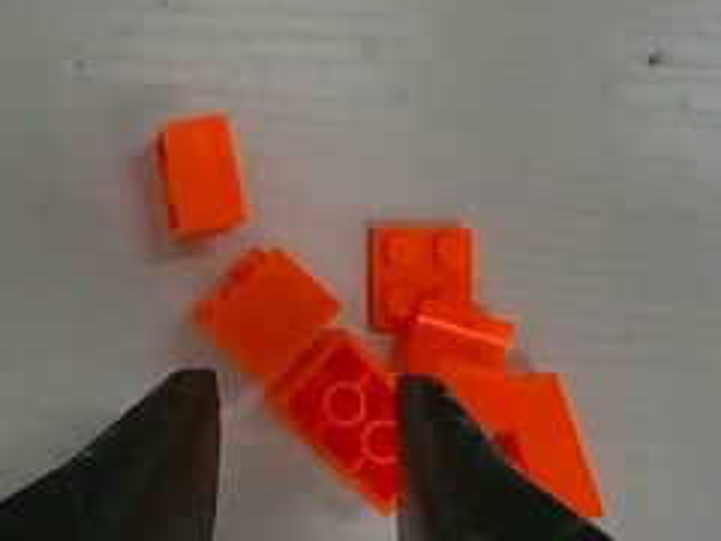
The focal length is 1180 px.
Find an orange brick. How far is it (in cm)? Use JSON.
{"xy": [262, 314], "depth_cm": 16.4}
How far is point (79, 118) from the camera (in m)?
0.17
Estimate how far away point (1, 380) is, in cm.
17.0
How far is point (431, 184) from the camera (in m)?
0.19
